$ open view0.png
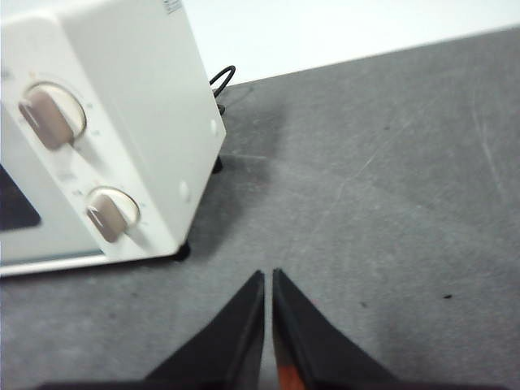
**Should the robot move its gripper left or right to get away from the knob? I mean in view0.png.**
right

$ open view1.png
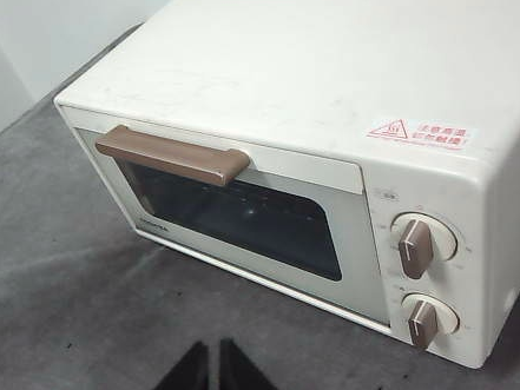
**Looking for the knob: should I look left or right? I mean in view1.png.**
right

